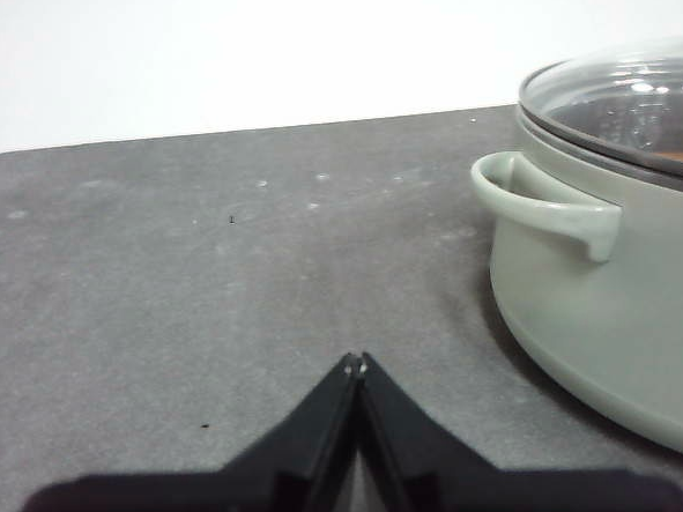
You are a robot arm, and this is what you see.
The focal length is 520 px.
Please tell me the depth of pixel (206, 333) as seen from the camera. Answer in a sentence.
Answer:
From the lens, pixel (206, 333) is about 34.8 centimeters away.
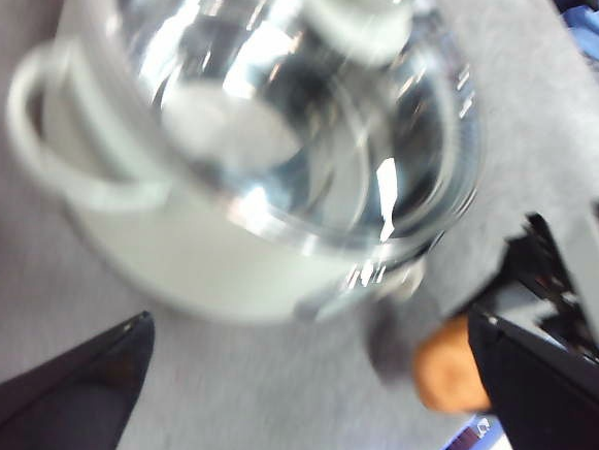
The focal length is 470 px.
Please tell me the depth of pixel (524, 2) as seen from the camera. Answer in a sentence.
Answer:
From the lens, pixel (524, 2) is about 79.7 centimeters away.
